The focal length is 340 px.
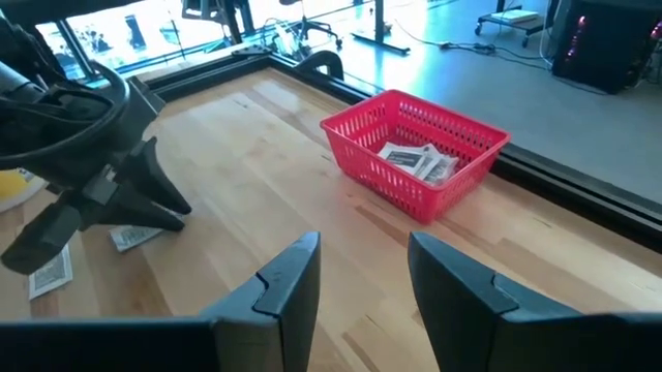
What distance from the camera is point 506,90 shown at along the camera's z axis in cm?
224.1

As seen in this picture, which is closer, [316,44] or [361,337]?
[361,337]

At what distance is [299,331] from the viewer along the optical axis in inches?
2.92

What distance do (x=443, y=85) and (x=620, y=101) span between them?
3.425 ft

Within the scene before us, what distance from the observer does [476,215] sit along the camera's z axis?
307 millimetres

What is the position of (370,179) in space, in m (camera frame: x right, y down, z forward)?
(0.033, -0.007, 0.328)

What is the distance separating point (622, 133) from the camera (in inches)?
69.46

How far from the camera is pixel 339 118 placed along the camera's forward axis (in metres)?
0.353

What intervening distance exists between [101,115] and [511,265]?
0.335m

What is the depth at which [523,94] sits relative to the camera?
2.173 metres

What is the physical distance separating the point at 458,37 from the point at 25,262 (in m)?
3.391

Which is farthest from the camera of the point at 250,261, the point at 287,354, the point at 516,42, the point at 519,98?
the point at 516,42

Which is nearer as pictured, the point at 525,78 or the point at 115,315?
the point at 115,315

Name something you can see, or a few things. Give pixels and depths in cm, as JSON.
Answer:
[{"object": "red bin", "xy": [414, 155], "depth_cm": 34.4}]

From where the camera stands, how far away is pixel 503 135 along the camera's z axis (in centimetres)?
30.4

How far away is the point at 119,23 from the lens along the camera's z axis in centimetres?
281.2

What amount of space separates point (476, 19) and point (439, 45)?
84.5cm

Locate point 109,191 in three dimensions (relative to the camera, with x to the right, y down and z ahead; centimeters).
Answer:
(-18.9, 0.4, 27.6)
